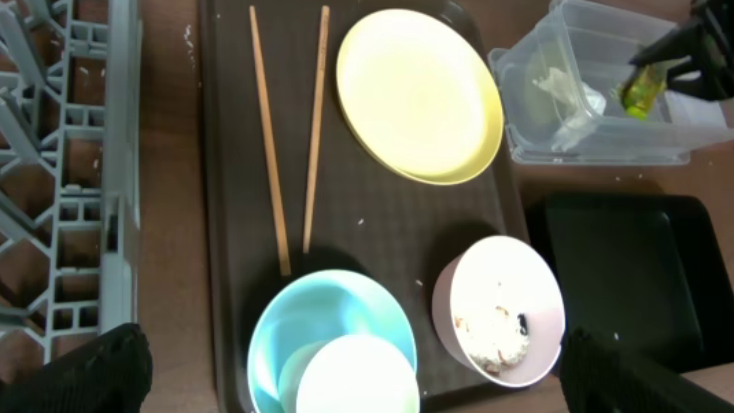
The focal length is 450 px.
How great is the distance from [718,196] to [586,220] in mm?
281

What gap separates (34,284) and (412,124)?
326 mm

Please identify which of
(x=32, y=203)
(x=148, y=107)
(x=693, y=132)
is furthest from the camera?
(x=693, y=132)

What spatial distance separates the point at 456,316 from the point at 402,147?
0.159m

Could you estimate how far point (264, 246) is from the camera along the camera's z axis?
1.119 feet

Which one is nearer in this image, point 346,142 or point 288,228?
point 288,228

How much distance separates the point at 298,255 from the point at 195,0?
0.237m

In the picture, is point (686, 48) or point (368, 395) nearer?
point (368, 395)

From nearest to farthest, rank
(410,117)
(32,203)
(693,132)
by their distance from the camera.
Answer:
(32,203) < (410,117) < (693,132)

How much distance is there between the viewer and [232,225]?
0.335 m

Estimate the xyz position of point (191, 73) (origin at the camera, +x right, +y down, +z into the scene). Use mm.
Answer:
(-143, -108, 354)

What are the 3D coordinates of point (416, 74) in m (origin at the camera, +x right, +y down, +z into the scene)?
(0.050, -0.134, 0.452)

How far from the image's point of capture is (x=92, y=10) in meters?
0.325

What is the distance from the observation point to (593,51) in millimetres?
517

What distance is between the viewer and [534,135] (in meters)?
0.476

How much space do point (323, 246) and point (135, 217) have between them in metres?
0.140

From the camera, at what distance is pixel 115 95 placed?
233mm

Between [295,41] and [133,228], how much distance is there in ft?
0.719

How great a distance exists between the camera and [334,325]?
34.3 centimetres

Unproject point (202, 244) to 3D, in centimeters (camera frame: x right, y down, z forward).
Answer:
(-12.1, 2.8, 32.3)

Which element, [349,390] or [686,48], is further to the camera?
[686,48]

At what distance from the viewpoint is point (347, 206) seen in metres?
0.381

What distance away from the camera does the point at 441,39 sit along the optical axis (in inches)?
18.29
